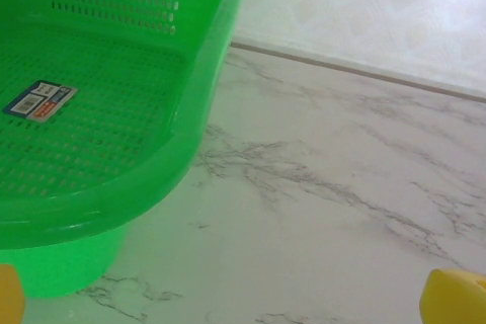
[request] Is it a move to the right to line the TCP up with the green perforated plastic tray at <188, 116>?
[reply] Nope.
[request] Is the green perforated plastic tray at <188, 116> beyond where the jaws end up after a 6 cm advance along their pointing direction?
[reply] Yep.
